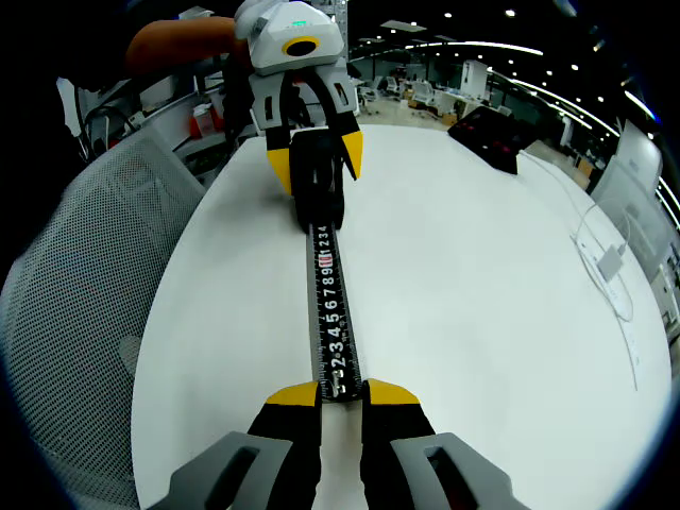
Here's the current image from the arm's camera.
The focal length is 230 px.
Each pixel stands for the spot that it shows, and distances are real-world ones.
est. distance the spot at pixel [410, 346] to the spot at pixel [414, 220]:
5.3 inches
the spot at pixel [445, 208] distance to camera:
9.2 inches
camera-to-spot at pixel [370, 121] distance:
103.5 inches
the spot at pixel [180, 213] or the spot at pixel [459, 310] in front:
the spot at pixel [459, 310]
